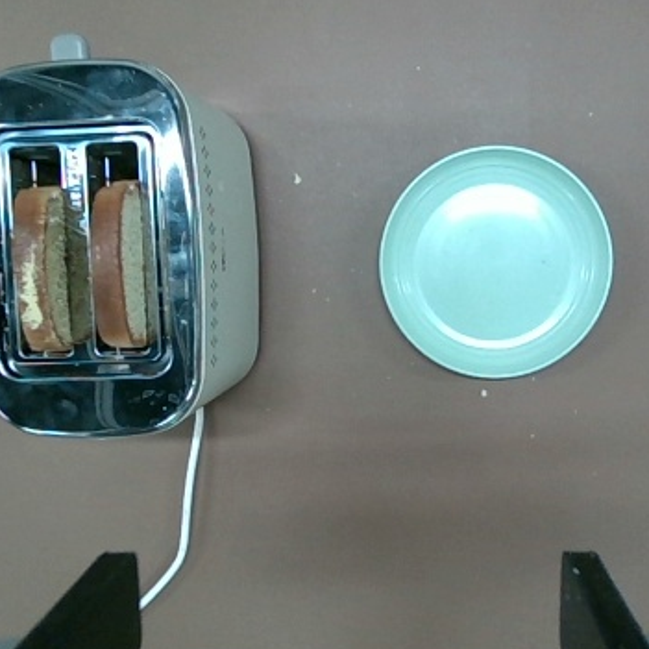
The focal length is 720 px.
(1) Scanning the photo from its right edge to its left, does the centre come before or after the toaster?
Solution: before
(2) In a 1x2 grid whose cells are indexed by decreasing x, which cell contains the toaster, column 0 or column 1?
Solution: column 1
